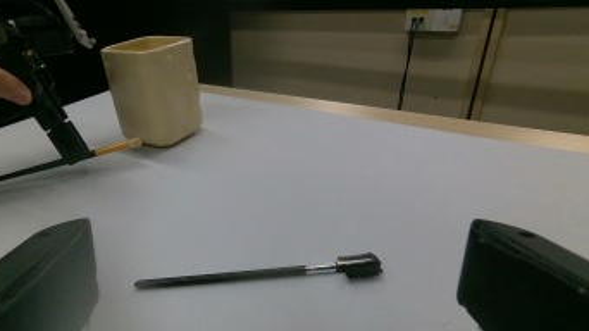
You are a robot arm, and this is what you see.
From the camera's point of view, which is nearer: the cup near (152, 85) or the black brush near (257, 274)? the black brush
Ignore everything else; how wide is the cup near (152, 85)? 3.8 in
